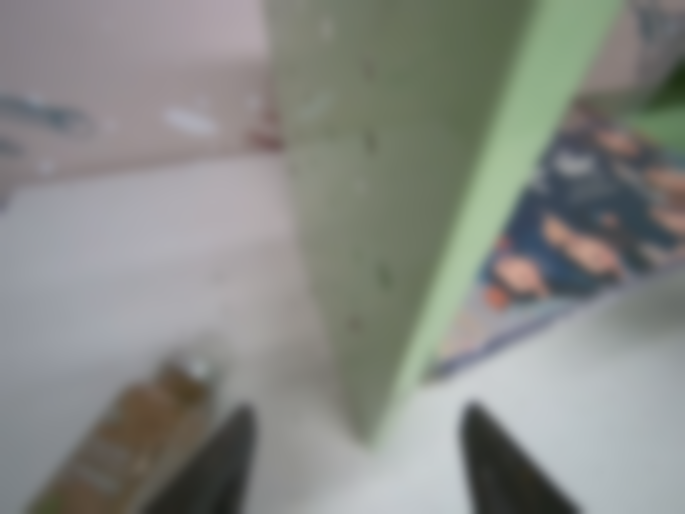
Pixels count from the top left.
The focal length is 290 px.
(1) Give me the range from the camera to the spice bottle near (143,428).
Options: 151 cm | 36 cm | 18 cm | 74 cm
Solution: 18 cm
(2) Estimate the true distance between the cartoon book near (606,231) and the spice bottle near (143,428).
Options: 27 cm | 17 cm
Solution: 27 cm
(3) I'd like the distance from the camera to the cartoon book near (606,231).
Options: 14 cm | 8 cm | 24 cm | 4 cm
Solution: 14 cm
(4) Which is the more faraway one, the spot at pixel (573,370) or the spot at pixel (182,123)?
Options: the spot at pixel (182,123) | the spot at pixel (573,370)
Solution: the spot at pixel (182,123)
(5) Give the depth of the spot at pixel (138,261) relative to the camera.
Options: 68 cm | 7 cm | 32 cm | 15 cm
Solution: 32 cm
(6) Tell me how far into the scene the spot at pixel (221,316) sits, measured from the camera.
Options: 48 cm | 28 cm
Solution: 28 cm
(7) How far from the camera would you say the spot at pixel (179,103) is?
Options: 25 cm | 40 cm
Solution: 40 cm
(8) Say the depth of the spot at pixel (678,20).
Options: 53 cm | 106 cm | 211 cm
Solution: 53 cm
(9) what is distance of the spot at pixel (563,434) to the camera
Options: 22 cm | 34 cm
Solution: 22 cm
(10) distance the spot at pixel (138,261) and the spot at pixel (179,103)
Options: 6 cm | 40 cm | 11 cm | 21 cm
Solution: 21 cm
